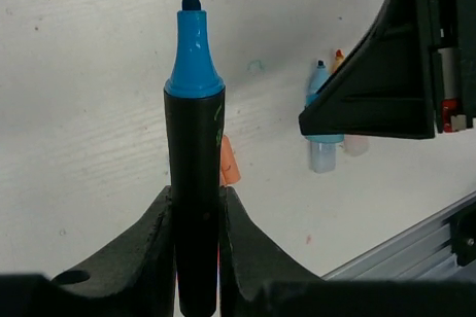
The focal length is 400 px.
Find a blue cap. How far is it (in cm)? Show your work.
Position in the image: (195, 78)
Endpoints: (194, 10), (194, 98)
Apparent span = 98 - 10 = 88 px
True span ≈ 2.3 cm
Depth = focal length · true span / apparent span = 400 · 2.3 / 88 = 10.5 cm
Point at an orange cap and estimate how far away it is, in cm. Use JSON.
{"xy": [229, 166], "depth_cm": 31.6}
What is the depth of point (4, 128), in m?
0.263
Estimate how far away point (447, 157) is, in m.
0.466
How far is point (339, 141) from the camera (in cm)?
38.3
